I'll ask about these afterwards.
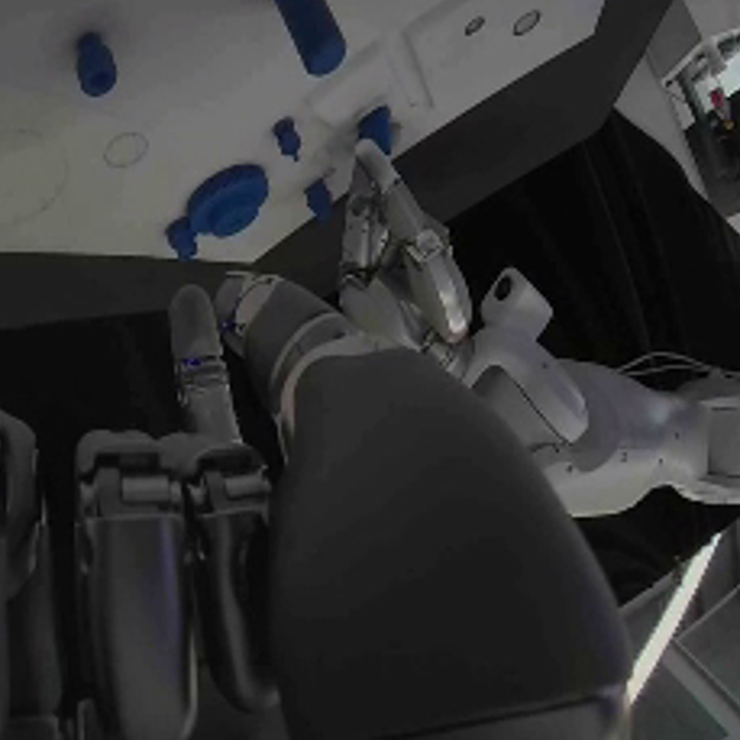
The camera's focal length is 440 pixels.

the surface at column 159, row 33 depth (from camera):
5.0 inches
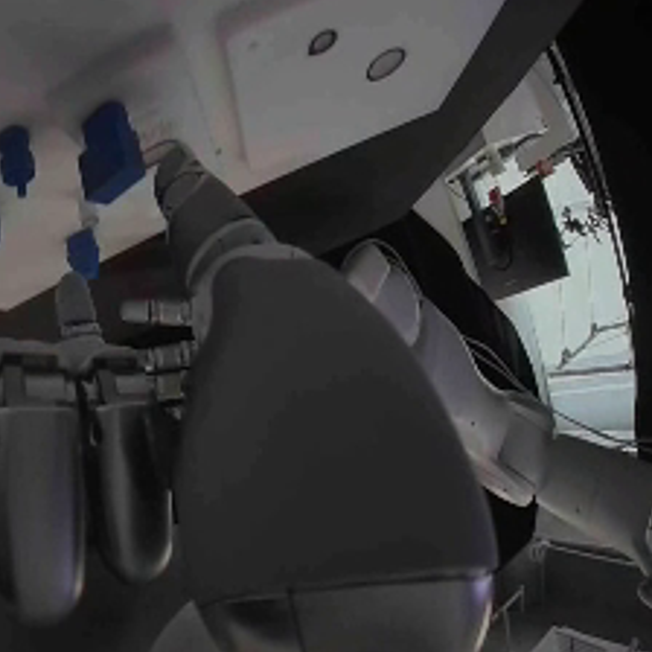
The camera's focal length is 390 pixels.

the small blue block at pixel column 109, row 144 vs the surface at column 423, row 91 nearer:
The small blue block at pixel column 109, row 144
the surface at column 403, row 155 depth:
15.1 inches
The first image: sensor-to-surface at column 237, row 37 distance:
5.9 inches
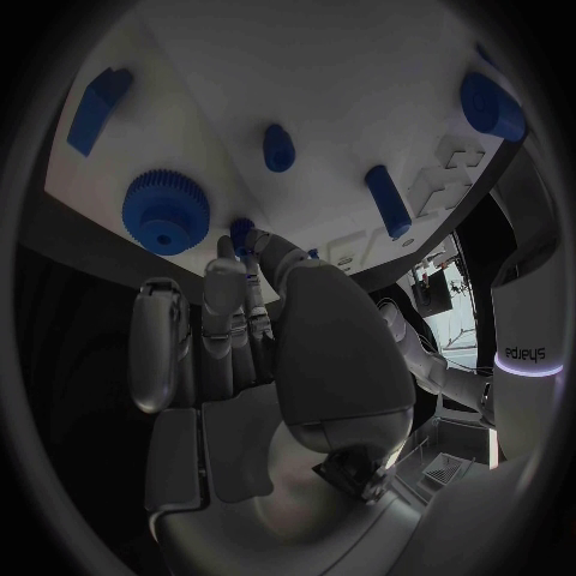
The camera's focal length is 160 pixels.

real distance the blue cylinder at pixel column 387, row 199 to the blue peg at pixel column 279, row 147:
2.7 inches
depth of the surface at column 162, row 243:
3.6 inches
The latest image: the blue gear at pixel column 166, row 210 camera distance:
3.0 inches
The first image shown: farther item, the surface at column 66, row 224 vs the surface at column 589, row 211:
The surface at column 589, row 211
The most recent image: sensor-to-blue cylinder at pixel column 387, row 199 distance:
3.2 inches
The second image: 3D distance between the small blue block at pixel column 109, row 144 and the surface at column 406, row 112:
8.6 inches
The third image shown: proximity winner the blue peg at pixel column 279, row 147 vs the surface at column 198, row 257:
The blue peg at pixel column 279, row 147
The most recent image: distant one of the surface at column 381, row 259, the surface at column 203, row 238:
The surface at column 381, row 259
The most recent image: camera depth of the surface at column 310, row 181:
3.5 inches
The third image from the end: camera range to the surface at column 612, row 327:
51.7 inches
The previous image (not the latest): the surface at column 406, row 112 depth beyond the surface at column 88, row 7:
7.4 inches
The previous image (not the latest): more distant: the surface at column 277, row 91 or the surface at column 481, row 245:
The surface at column 481, row 245
